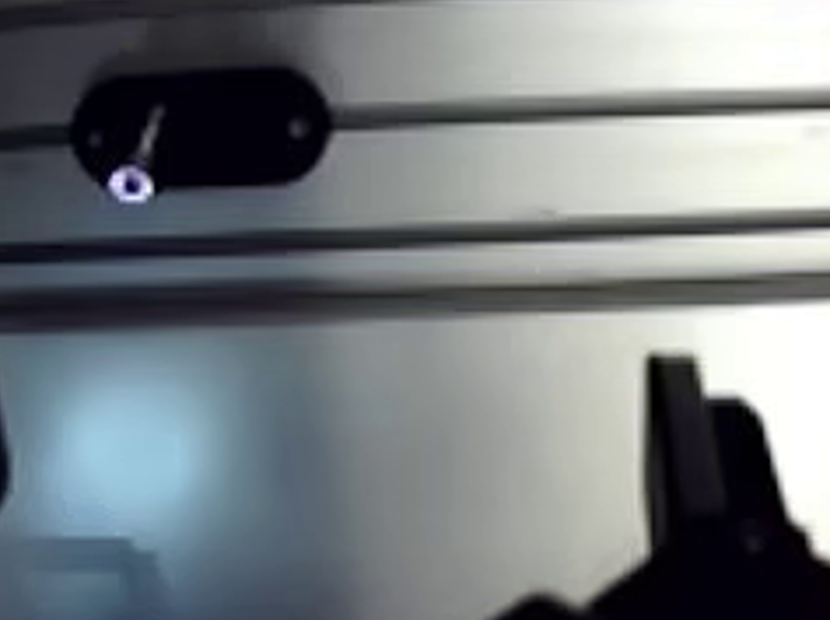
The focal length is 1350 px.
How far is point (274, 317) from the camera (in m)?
0.542
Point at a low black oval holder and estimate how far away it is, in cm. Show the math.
Location: (218, 124)
Opposite edges: (197, 70), (204, 186)
Size in pixels = √((204 - 197)² + (186 - 70)²) = 116 px
Actual size ≈ 4.5 cm
Depth = focal length · actual size / size in pixels = 1350 · 4.5 / 116 = 52.4 cm
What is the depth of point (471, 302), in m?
0.543
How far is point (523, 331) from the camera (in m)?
0.543
